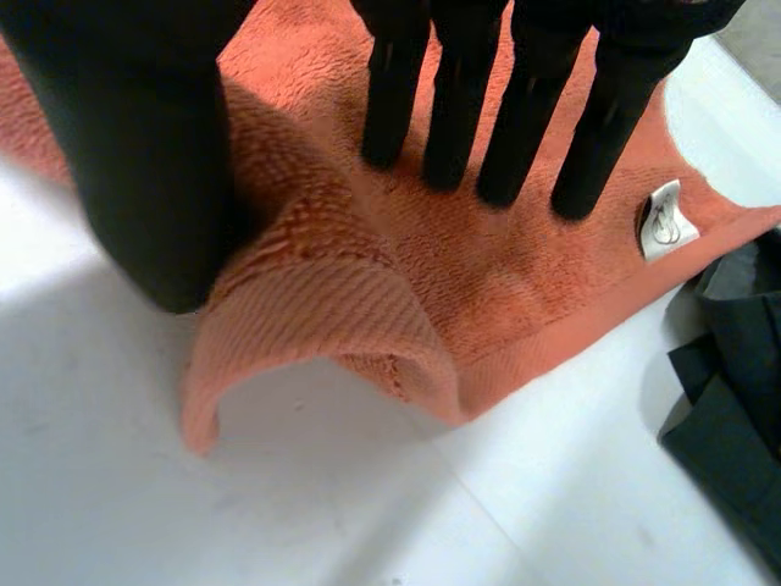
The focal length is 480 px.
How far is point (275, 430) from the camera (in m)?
0.13
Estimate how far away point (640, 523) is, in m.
0.16
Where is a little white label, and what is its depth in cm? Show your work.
Location: (665, 222)
Edge pixels: (651, 193), (673, 250)
Span in the image = √((673 - 651)² + (250 - 193)²) = 61 px
Physical span ≈ 2.9 cm
Distance = focal length · physical span / span in the image = 480 · 2.9 / 61 = 22.8 cm
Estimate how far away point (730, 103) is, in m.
0.40
